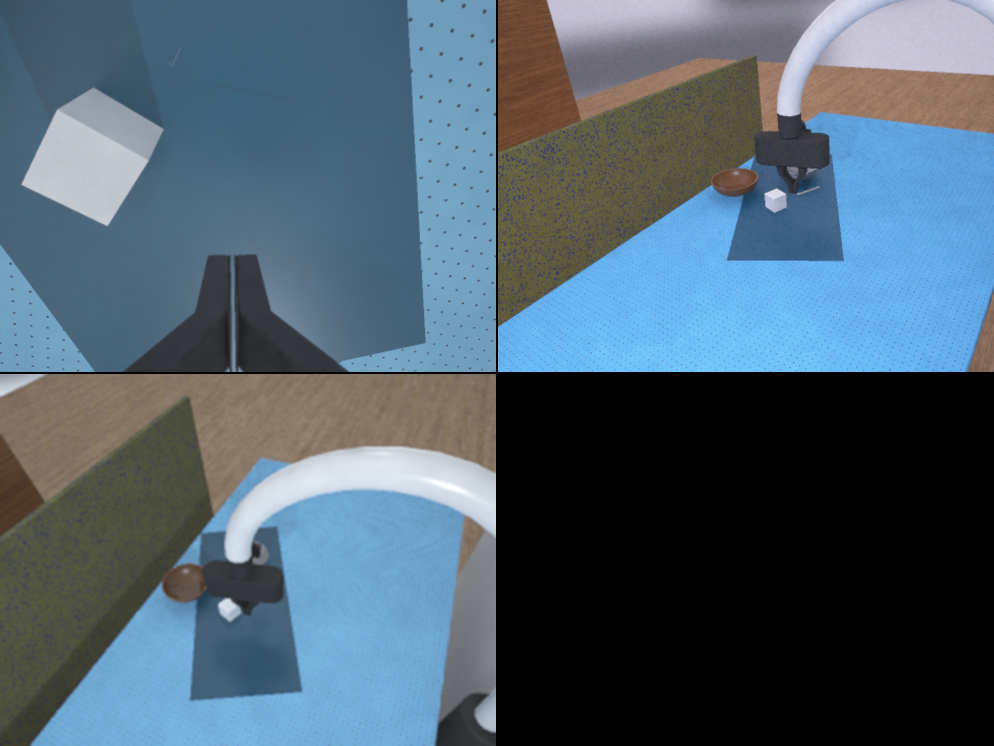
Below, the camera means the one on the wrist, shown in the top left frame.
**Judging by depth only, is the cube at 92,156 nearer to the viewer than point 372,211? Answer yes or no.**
yes

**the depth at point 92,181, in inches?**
Depth: 4.7 in.

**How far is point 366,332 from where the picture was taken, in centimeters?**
Point 366,332 sits about 22.6 cm away.

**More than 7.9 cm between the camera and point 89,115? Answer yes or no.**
yes

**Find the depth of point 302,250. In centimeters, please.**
18.9 cm or so.

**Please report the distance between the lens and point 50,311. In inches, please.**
Approximately 7.8 in.

